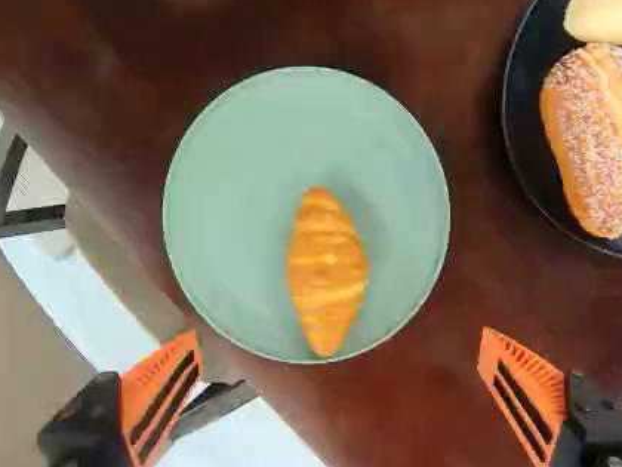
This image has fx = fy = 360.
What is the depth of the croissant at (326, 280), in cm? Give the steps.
Physical size ≈ 14.2 cm
Edges: (326, 190), (326, 355)
Size in the image = 355 - 190 = 165 px
Distance from the camera = focal length · physical size / size in the image = 360 · 14.2 / 165 = 31.0 cm
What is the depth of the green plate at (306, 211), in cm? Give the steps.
Physical size ≈ 25.9 cm
Edges: (306, 67), (306, 362)
Size in the image = 362 - 67 = 295 px
Distance from the camera = focal length · physical size / size in the image = 360 · 25.9 / 295 = 31.6 cm
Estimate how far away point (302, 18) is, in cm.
30.7
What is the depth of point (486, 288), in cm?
31.5
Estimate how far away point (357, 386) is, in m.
0.342
